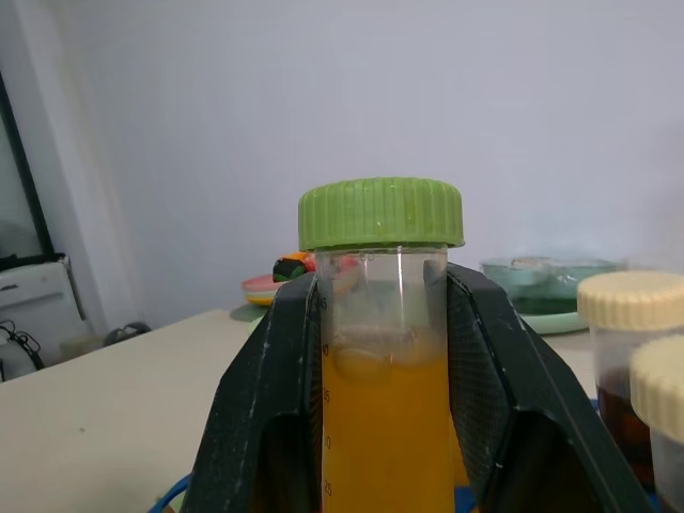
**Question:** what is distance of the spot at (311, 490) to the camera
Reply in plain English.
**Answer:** From where the picture was taken, the spot at (311, 490) is about 63 mm away.

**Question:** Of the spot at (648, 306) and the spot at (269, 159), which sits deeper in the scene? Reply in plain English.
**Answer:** Between the spot at (269, 159) and the spot at (648, 306), the one that lies farther from the camera is the spot at (269, 159).

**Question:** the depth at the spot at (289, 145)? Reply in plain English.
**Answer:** The camera depth at the spot at (289, 145) is 798 mm.

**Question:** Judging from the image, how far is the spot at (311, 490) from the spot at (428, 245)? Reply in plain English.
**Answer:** The estimated distance from the spot at (428, 245) to the spot at (311, 490) is 46 mm.

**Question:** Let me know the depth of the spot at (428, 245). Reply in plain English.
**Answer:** The spot at (428, 245) has a depth from the camera of 81 mm.

